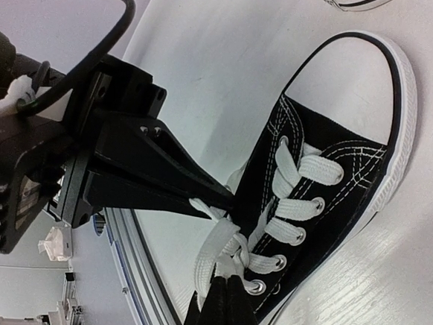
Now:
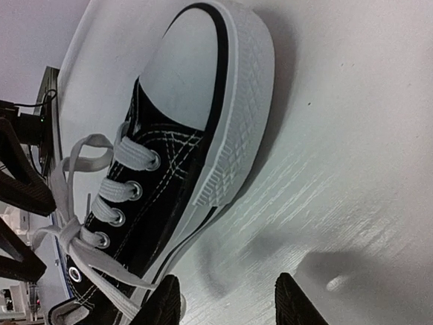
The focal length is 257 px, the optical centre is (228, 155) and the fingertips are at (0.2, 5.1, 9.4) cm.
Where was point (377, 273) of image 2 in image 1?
out of view
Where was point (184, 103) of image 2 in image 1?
[372, 122]
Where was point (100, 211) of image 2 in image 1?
[284, 232]
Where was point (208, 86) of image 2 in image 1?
[390, 107]
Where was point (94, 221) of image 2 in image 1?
[271, 244]
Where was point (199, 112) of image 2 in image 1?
[384, 129]
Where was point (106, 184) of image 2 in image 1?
[288, 204]
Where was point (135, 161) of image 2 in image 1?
[326, 177]
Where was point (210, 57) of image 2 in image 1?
[387, 83]
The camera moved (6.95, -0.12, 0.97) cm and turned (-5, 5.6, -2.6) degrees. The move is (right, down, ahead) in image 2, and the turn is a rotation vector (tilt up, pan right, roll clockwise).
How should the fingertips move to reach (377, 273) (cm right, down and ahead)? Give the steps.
Same point in image 1: out of view, so can't triangulate
Depth ≈ 7.7 cm
Right of the camera ≈ 5.5 cm
Down from the camera ≈ 4.3 cm
From the fingertips = (right, down, depth) − fingertips = (5.5, 4.3, 7.7) − (0.2, 5.1, 9.4) = (5.3, -0.8, -1.7) cm
Would closing now pinch that exact spot? no
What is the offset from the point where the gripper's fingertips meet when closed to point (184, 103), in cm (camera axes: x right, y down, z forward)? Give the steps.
Same point in image 1: (372, 122)
Lens distortion: too large to triangulate
Depth ≈ 9.4 cm
Right of the camera = (x − centre x) × depth / focal length = (184 − 228) × 9.4 / 257 = -1.6 cm
Down from the camera = (y − centre y) × depth / focal length = (103 − 155) × 9.4 / 257 = -1.9 cm
From the fingertips = (right, down, depth) − fingertips = (-1.6, -1.9, 9.4) − (0.2, 5.1, 9.4) = (-1.8, -7.0, 0.0) cm
Would closing now pinch that exact spot? no
